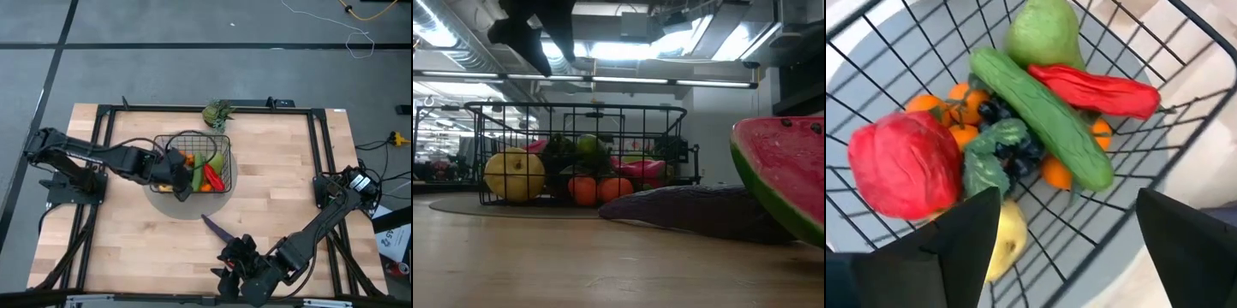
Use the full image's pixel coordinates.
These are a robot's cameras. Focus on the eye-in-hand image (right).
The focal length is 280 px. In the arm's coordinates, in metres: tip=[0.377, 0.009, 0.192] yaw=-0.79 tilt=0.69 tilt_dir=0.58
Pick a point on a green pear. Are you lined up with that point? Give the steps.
Green pear: at (1041, 32)
Where the gripper would land, going straight down: (1027, 229)
Offset right in the picture ~ 0.003 m
Offset up in the picture ~ 0.165 m
Picture right, in the arm's axes = (cos(yaw), sin(yaw)) = (cos(-0.79), sin(-0.79)) = (0.704, -0.710)
Picture up, in the arm's axes = (-sin(yaw), cos(yaw)) = (0.710, 0.704)
Move = offset right * picture right + offset up * picture up = 0.003 * (0.704, -0.710) + 0.165 * (0.710, 0.704) = (0.119, 0.114) m
Target = tip + move = (0.377, 0.009) + (0.119, 0.114) = (0.496, 0.123) m
Distance to move = sqrt(0.119**2 + 0.114**2) = 0.165 m
Lined up (within 0.02 m)? 0.165 >= 0.02, so no
